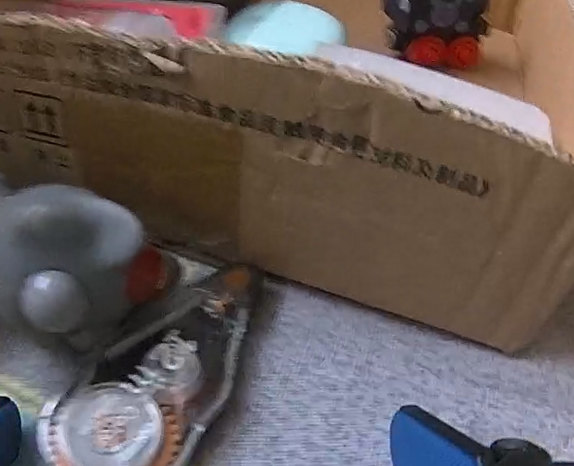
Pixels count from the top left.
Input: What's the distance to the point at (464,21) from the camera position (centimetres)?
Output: 25.2 cm.
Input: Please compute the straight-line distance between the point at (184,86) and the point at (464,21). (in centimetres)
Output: 17.0 cm.
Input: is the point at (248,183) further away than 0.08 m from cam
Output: Yes.
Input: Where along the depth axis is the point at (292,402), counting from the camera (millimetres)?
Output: 157 mm.
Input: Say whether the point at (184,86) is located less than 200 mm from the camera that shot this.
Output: Yes.
